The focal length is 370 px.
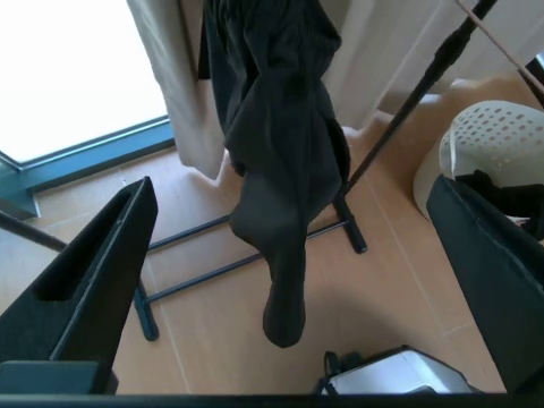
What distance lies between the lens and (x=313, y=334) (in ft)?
3.973

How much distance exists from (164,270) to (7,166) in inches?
24.55

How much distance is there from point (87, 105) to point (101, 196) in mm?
342

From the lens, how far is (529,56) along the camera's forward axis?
3.837 feet

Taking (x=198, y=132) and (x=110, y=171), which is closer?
(x=198, y=132)

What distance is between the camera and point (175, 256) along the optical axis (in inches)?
49.98

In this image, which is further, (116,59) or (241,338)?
(241,338)

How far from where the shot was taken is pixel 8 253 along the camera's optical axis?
4.031ft

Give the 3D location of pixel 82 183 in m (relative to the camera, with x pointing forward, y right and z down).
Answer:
(1.335, -0.699, -0.077)

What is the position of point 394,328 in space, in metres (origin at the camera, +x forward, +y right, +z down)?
(1.228, 0.410, 0.416)

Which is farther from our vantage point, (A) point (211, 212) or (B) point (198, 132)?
(A) point (211, 212)

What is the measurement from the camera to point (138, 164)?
1371mm

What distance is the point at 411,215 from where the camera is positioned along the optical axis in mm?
1351

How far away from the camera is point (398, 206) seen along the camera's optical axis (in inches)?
53.57

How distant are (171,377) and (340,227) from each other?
75.4cm

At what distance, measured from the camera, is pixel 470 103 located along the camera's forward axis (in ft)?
4.982

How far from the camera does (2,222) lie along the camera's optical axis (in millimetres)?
540

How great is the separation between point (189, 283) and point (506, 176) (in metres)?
1.177

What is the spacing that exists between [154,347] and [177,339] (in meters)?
0.075

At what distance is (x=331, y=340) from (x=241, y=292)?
335 mm

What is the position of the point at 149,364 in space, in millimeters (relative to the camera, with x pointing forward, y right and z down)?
(1160, -394, 513)
